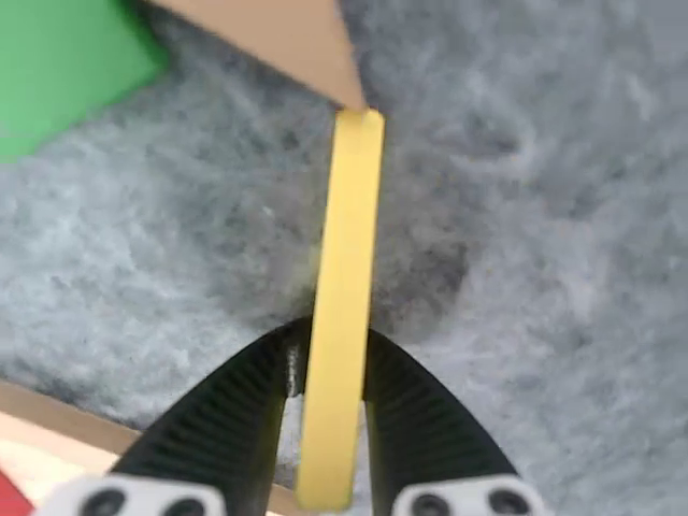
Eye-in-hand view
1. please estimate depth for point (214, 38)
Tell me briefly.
That's 9.0 cm.
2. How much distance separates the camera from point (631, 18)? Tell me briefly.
Its depth is about 8.5 cm.
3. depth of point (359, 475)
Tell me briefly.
14.9 cm from the camera.
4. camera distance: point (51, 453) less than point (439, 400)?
no
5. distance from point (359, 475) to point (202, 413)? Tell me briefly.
That's roughly 7.6 cm.
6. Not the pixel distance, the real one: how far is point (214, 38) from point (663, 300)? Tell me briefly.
roughly 11.2 cm
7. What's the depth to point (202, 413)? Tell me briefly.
I'd estimate 9.1 cm.
